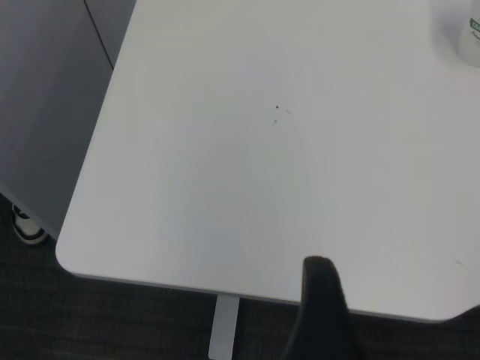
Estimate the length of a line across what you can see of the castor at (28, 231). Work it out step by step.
True span ≈ 12.2 cm
Endpoints: (12, 217), (40, 242)
Span in the image = √((40 − 12)² + (242 − 217)²) = 38 px
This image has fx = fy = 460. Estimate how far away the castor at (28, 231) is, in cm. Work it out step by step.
Depth = focal length × true span / span in the image = 460 × 12.2 / 38 = 147.7 cm
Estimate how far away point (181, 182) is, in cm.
52.6
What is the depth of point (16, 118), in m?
0.914
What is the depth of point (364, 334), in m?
1.252
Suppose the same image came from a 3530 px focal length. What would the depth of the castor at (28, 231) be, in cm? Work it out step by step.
Depth = focal length × true span / span in the image = 3530 × 12.2 / 38 = 1133.3 cm
